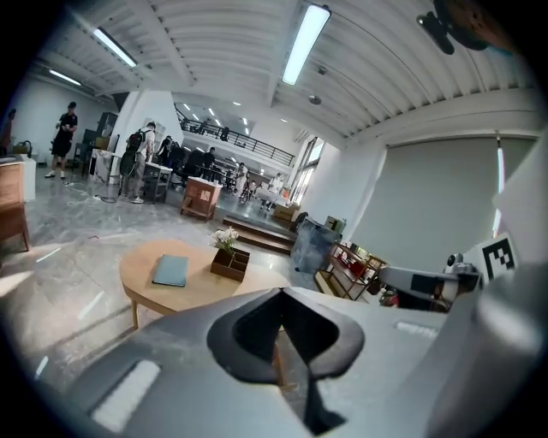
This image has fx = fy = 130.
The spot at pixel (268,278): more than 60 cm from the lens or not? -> yes
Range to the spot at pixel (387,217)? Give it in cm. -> 140.2 cm
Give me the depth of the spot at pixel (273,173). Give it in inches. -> 184.1 in
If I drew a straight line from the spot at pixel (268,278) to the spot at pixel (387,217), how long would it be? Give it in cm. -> 167.8 cm
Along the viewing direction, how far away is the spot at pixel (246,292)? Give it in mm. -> 615 mm
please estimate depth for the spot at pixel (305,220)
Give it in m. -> 2.197 m
